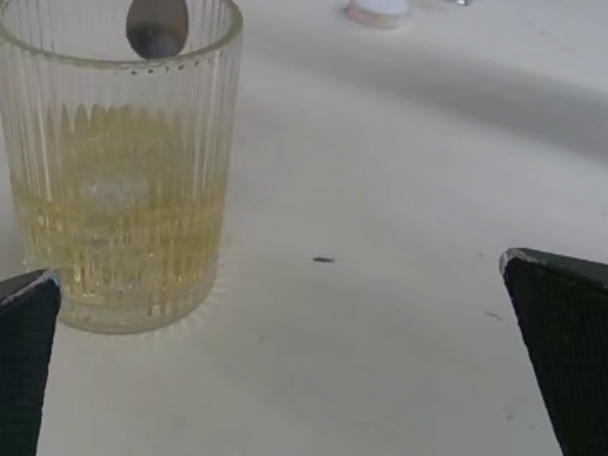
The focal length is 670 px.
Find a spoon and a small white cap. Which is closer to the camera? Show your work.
Spoon: pixel (159, 17), depth ≈ 20.4 cm
Small white cap: pixel (373, 9), depth ≈ 42.5 cm
Depths: 20.4 < 42.5
Answer: spoon
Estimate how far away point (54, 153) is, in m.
0.169
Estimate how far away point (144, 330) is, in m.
0.215
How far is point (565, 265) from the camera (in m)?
0.091
